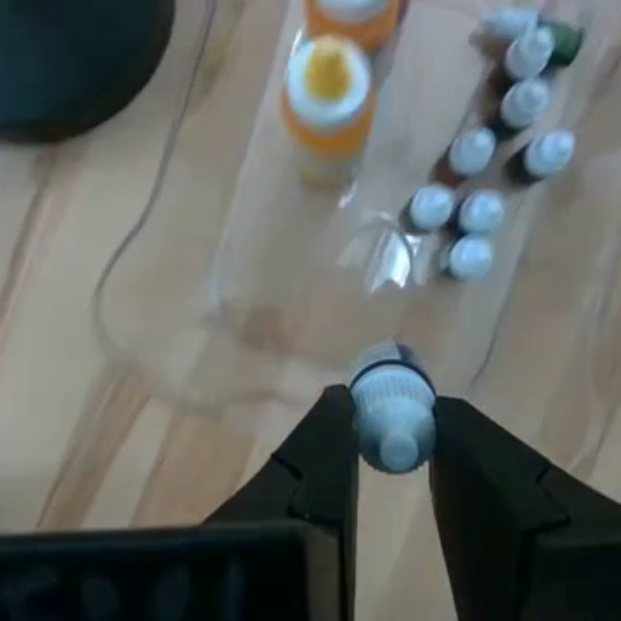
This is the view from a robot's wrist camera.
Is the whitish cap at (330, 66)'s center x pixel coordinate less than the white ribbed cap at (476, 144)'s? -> yes
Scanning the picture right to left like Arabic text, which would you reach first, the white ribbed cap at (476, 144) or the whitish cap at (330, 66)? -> the white ribbed cap
